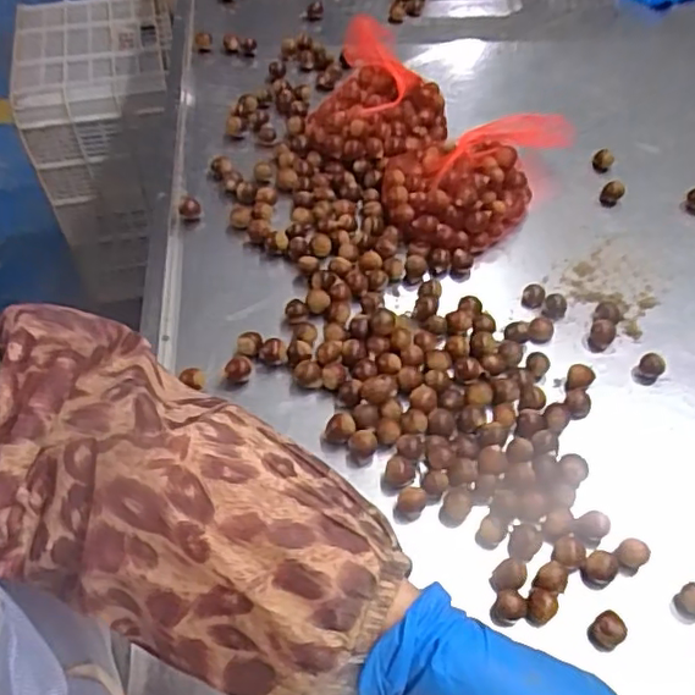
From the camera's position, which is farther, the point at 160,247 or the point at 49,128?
the point at 160,247

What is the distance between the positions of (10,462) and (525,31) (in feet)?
2.995

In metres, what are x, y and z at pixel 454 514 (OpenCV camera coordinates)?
(0.082, 0.127, 0.525)

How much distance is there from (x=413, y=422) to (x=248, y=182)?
32.4cm

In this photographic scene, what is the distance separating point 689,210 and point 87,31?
1.162 meters

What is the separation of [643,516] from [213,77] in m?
0.686

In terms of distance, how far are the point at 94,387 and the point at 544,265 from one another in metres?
0.489

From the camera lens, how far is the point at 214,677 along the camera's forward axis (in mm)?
286

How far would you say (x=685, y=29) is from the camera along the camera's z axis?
0.924 metres

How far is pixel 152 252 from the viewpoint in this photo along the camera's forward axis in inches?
59.29

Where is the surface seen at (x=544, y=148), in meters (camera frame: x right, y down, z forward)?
(0.218, -0.221, 0.766)

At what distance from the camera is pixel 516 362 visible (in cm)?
60.7

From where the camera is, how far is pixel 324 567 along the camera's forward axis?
0.861ft

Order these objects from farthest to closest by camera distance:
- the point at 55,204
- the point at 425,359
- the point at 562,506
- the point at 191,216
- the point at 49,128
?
the point at 55,204 → the point at 49,128 → the point at 191,216 → the point at 425,359 → the point at 562,506

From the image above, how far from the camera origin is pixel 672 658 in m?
0.477

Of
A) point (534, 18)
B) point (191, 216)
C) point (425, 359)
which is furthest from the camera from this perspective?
point (534, 18)

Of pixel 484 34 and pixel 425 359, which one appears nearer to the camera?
pixel 425 359

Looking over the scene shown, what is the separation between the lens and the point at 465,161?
2.264 feet

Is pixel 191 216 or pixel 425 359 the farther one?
pixel 191 216

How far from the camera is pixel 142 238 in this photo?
1.481m

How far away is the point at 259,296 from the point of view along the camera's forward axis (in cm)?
65.8

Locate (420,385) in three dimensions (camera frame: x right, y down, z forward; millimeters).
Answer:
(62, 32, 583)

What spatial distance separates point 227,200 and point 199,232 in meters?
0.051
